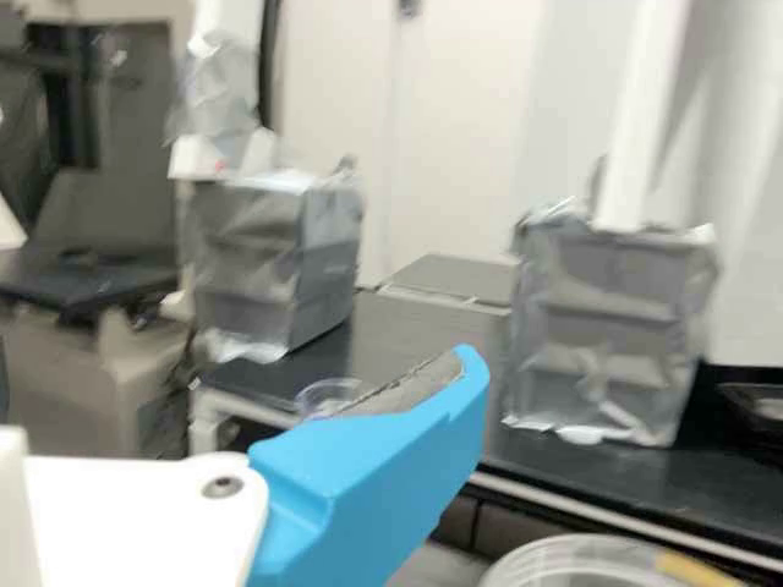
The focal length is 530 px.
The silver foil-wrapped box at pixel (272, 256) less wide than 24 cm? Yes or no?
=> Yes.
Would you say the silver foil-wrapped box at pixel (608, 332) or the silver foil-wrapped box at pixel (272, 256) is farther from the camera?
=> The silver foil-wrapped box at pixel (272, 256).
